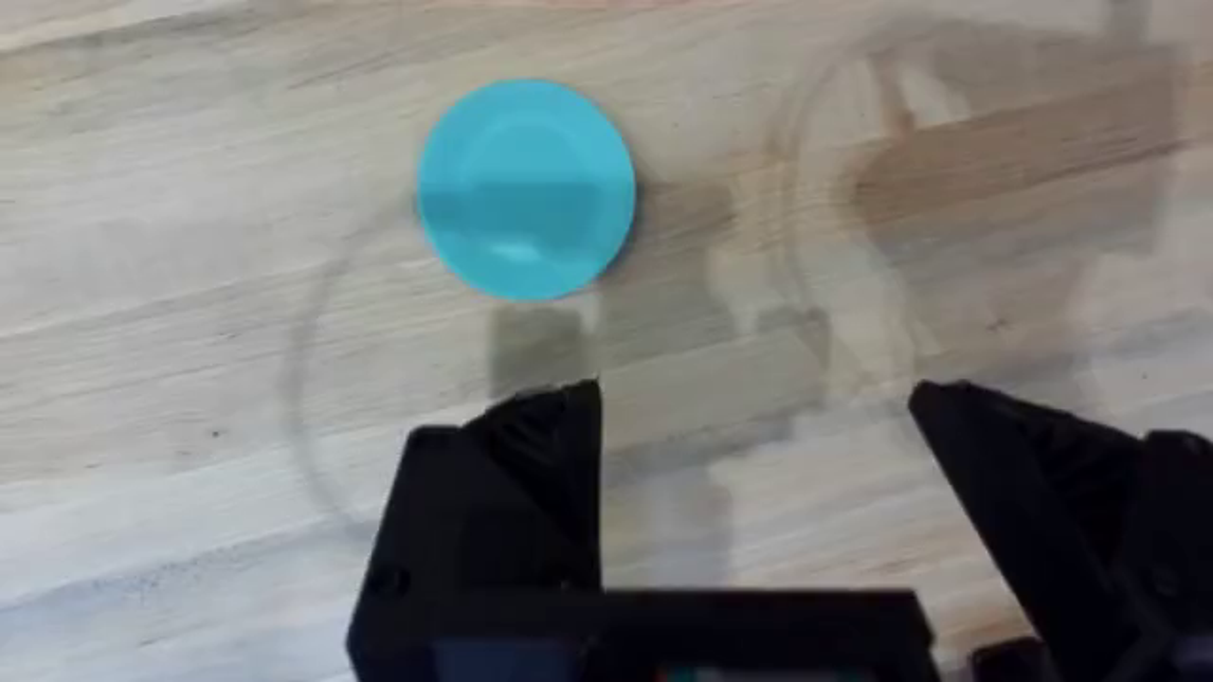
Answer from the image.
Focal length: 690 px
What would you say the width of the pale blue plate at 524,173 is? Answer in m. 0.115 m
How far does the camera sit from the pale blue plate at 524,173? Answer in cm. 36.9 cm
